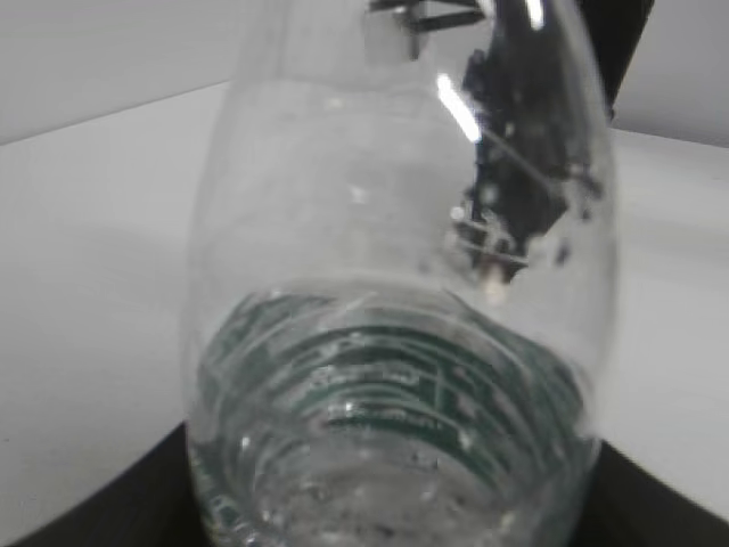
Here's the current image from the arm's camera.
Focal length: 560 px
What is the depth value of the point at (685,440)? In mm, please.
216 mm
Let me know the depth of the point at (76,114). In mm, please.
486 mm
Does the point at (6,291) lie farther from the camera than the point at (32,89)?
no
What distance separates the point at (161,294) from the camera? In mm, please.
273 mm
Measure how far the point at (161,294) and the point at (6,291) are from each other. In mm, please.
68 mm
